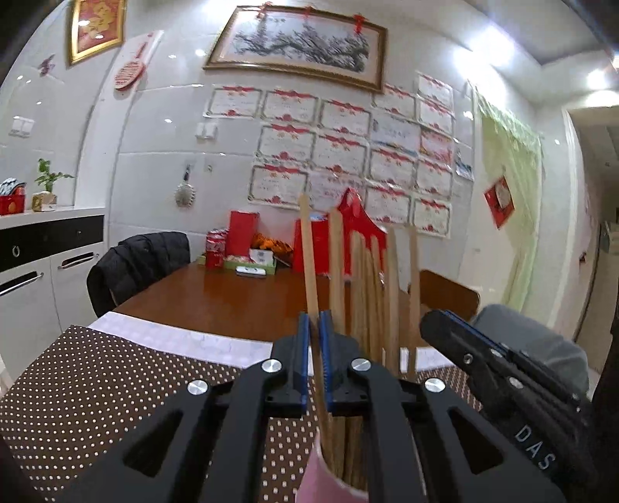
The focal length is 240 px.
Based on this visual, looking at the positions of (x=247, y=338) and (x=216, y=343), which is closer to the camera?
(x=216, y=343)

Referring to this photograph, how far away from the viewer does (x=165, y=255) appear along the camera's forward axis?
2.287 ft

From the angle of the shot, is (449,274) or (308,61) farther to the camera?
(449,274)

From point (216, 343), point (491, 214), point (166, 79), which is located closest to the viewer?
point (216, 343)

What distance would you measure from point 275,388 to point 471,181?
1.568m

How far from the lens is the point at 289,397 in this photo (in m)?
0.067

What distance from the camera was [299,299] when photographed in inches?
24.80

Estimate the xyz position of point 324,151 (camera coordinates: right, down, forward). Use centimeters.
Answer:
(6.2, -51.1, 105.3)

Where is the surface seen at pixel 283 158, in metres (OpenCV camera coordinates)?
(-0.131, -0.469, 1.039)

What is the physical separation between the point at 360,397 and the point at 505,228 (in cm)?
201.7

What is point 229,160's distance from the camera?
3.317ft

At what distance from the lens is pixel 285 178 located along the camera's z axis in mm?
1058

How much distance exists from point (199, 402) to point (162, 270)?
75.9 centimetres

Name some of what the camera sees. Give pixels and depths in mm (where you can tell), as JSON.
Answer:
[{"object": "wooden table", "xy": [232, 294], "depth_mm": 580}, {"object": "white sideboard", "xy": [39, 279]}, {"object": "brown polka-dot placemat", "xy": [96, 379]}, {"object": "pink paper cup", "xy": [321, 478]}, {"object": "black jacket", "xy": [135, 263], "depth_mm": 549}]

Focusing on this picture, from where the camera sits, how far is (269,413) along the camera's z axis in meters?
0.064

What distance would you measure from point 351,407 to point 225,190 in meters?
1.119

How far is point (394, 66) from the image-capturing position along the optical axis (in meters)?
0.984

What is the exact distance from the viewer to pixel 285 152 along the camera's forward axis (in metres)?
1.034
